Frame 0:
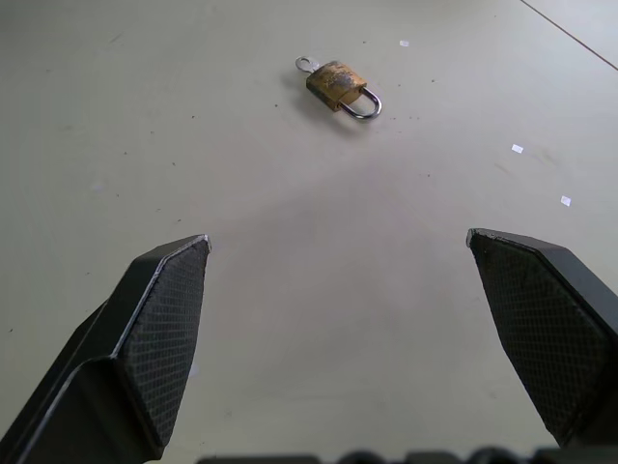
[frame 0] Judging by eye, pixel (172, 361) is 0.073 m from the camera.
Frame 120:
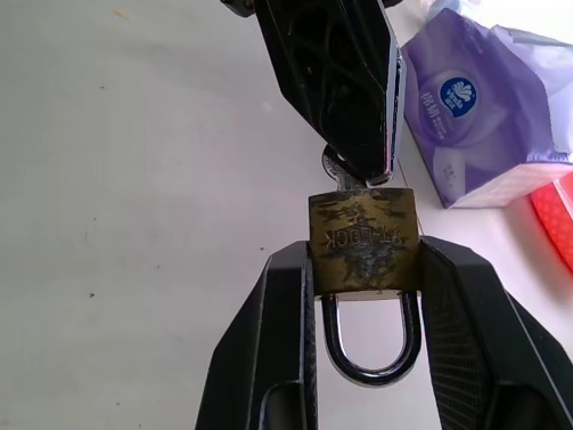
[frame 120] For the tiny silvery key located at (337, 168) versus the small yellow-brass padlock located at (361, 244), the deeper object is the tiny silvery key.
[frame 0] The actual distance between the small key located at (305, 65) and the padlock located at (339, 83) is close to 0.033 m.
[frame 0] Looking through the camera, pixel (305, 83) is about 0.218 m away.
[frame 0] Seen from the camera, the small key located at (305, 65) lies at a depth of 0.228 m.
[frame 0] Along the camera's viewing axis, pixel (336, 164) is 0.198 m out.
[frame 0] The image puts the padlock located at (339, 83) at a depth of 0.208 m.
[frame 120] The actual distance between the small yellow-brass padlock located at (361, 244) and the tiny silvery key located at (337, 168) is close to 0.029 m.
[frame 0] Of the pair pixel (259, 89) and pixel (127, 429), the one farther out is pixel (259, 89).
